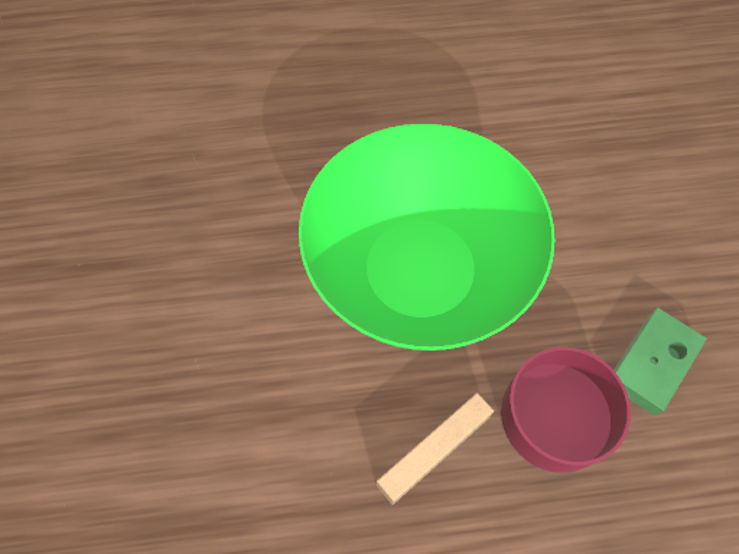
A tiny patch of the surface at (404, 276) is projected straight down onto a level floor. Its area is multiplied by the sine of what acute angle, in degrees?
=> 90°.
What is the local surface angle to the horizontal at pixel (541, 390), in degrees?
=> 0°.
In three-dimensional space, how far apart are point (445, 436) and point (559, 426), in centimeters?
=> 8.7 cm.
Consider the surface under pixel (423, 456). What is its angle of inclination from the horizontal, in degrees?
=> 0°.
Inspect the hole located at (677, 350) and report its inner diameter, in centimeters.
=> 1.3 cm.
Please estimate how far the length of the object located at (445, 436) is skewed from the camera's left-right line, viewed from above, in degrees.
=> 40°.
